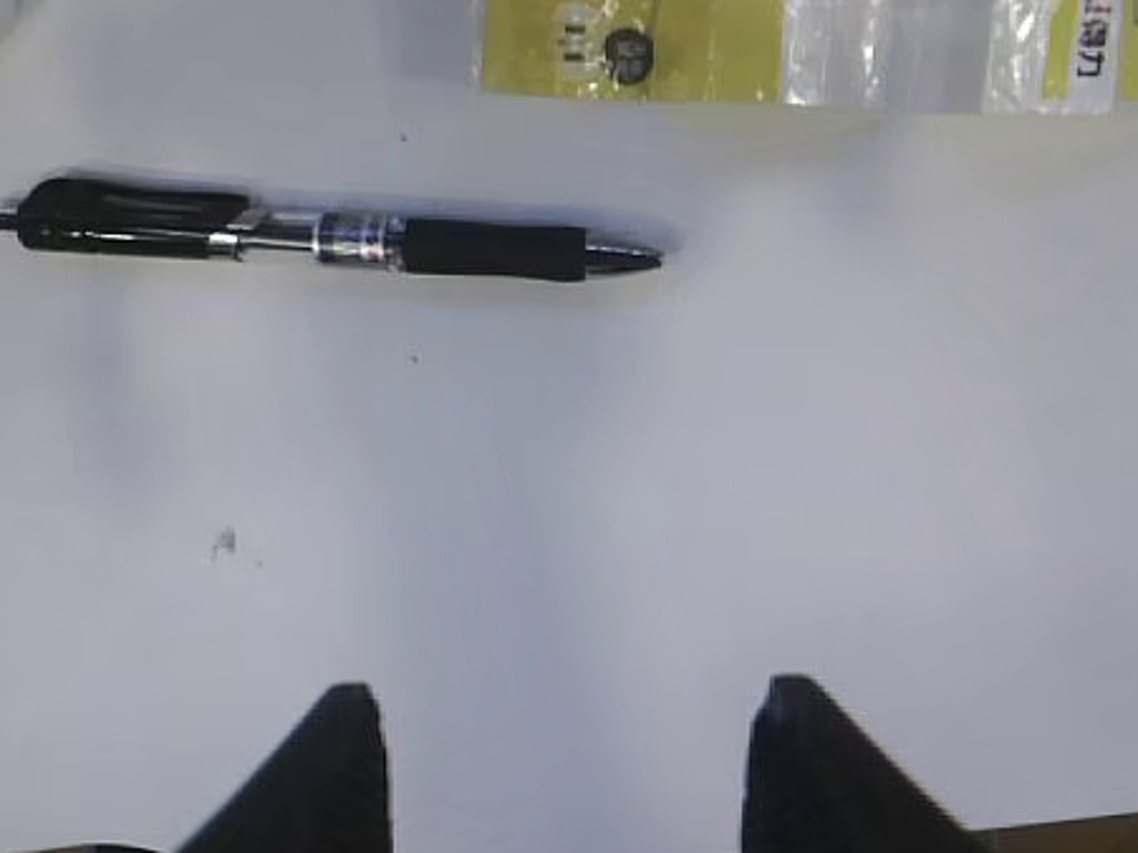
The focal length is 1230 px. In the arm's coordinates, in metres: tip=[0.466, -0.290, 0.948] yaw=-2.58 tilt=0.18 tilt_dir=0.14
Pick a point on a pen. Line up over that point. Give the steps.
Pen: pixel (326, 235)
Spot straight below the gripper: (663, 331)
Error right in the picture ≈ -0.071 m
Error up in the picture ≈ 0.020 m
Picture right, in the arm's axes = (cos(yaw), sin(yaw)) = (cos(-2.58), sin(-2.58)) = (-0.846, -0.533)
Picture up, in the arm's axes = (-sin(yaw), cos(yaw)) = (0.533, -0.846)
Move = error right × picture right + error up × picture up = -0.071 × (-0.846, -0.533) + 0.020 × (0.533, -0.846) = (0.071, 0.021) m
Goal = tip + move = (0.466, -0.290) + (0.071, 0.021) = (0.537, -0.269) m
Distance to move = √(0.071² + 0.021²) = 0.074 m
Lined up before the move (within 0.02 m)? 0.074 ≥ 0.02, so no
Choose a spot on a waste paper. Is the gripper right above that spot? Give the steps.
Waste paper: pixel (844, 3)
Spot straight below the gripper: (663, 331)
Error right in the picture ≈ 0.032 m
Error up in the picture ≈ 0.065 m
Picture right, in the arm's axes = (cos(yaw), sin(yaw)) = (cos(-2.58), sin(-2.58)) = (-0.846, -0.533)
Picture up, in the arm's axes = (-sin(yaw), cos(yaw)) = (0.533, -0.846)
Move = error right × picture right + error up × picture up = 0.032 × (-0.846, -0.533) + 0.065 × (0.533, -0.846) = (0.008, -0.072) m
Goal = tip + move = (0.466, -0.290) + (0.008, -0.072) = (0.474, -0.362) m
Distance to move = √(0.008² + (-0.072)²) = 0.072 m
Lined up (within 0.02 m)? 0.072 ≥ 0.02, so no
